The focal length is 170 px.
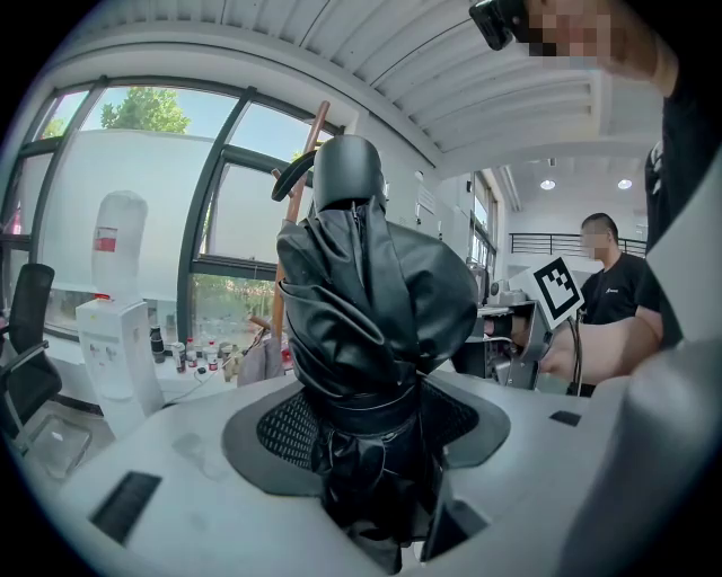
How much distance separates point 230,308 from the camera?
111.6cm

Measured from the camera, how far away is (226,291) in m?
1.08

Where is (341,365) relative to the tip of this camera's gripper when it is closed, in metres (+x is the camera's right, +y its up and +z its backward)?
(-0.019, 0.016, 0.032)

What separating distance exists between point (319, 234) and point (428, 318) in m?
0.07

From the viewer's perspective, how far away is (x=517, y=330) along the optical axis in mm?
139

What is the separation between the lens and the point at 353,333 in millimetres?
77

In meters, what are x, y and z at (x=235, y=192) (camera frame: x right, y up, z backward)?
(-0.968, 0.722, -1.005)

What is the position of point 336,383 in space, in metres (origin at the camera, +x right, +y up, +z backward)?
(-0.014, -0.050, -0.081)

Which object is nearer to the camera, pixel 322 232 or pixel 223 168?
pixel 322 232

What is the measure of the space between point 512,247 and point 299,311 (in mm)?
8590

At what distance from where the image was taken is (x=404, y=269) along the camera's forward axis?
0.08 meters

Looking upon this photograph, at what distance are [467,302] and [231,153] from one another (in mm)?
1580

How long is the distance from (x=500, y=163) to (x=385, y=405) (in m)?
2.30

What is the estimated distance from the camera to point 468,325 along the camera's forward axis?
0.09 m

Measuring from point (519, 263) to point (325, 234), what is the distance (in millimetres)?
8134

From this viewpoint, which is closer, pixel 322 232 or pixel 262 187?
pixel 322 232

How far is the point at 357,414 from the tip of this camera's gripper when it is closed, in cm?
3.4

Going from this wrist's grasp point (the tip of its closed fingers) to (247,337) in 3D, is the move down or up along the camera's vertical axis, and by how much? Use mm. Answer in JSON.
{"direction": "down", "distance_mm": 348}

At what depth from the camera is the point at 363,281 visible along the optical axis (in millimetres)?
81

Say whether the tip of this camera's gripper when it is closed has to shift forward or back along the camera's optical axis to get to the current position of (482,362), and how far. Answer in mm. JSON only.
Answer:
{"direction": "forward", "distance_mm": 65}

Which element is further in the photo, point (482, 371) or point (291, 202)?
point (291, 202)

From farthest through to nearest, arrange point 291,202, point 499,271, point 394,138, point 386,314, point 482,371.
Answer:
point 499,271 > point 394,138 > point 291,202 > point 482,371 > point 386,314

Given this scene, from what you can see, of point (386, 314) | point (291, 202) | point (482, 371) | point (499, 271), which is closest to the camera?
point (386, 314)

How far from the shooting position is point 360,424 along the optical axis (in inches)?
3.30

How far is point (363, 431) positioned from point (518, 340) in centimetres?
17.6

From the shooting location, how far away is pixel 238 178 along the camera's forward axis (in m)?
0.99

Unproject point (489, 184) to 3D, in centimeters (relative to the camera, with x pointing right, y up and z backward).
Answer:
(417.9, 346.0, -440.5)
